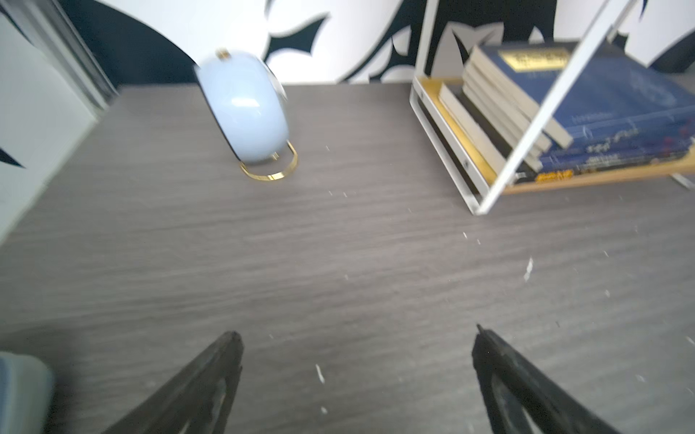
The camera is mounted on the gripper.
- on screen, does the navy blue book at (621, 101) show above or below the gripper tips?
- The navy blue book at (621, 101) appears above the gripper tips in the picture.
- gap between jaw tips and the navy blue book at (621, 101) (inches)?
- It's 11.7 inches.
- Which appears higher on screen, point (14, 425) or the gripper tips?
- The gripper tips are higher in the frame.
